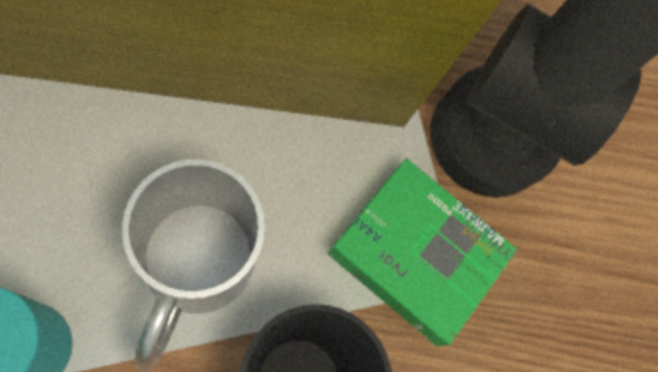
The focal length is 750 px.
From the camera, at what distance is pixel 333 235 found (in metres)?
0.470

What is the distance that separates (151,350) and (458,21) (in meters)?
0.213

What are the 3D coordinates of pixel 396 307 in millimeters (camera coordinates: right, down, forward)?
(41, 72, 452)

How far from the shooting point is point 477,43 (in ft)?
1.701

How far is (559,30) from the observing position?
34.9 cm

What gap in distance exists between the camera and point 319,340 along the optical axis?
0.437m

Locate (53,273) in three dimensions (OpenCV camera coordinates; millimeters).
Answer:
(-160, 51, 441)

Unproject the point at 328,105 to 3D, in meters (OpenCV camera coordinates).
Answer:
(0.000, -0.051, 0.466)

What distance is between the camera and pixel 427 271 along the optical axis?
0.444m

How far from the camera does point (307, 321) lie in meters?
0.397

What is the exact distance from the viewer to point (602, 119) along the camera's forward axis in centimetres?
37.6

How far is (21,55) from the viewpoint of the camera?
43.1 centimetres

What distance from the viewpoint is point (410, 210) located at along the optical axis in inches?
17.77
